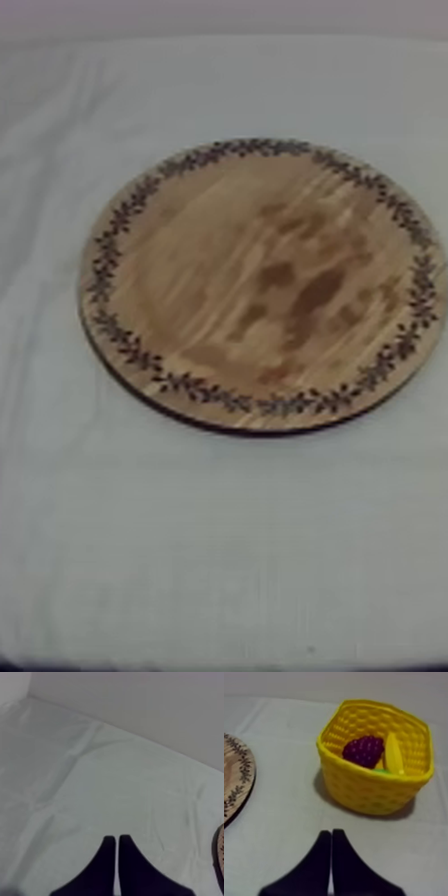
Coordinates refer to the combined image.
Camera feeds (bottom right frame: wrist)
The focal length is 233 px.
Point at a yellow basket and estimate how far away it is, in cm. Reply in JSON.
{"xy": [371, 788], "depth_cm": 31.1}
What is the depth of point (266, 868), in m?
0.281
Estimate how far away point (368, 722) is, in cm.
45.5
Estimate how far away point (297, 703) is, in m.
0.607
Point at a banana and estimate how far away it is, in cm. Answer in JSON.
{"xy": [395, 752], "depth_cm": 44.1}
